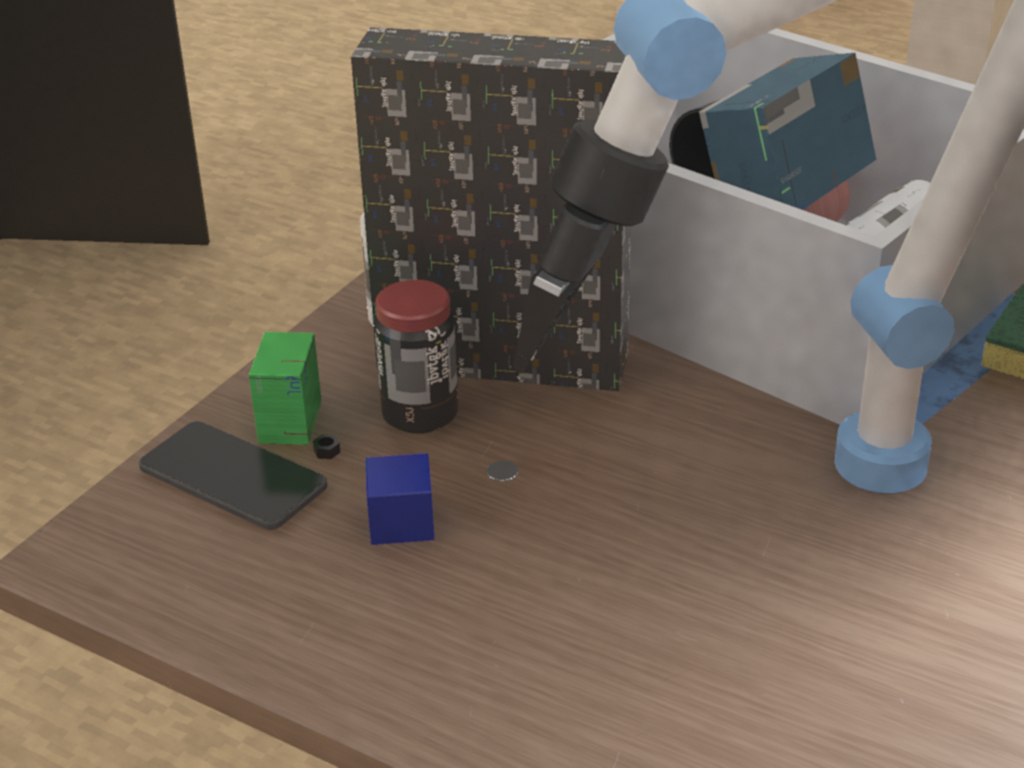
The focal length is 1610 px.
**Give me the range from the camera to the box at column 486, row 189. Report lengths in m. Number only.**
1.3

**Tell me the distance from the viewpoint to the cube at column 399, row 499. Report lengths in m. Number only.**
1.2

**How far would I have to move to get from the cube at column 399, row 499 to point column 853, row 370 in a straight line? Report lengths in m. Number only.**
0.4

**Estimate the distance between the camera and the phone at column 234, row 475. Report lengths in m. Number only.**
1.2

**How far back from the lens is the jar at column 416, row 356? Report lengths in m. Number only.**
1.2

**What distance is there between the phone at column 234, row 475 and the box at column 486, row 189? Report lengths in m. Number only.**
0.3

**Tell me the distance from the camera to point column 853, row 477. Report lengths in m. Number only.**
1.2

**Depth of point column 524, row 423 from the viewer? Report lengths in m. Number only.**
1.3

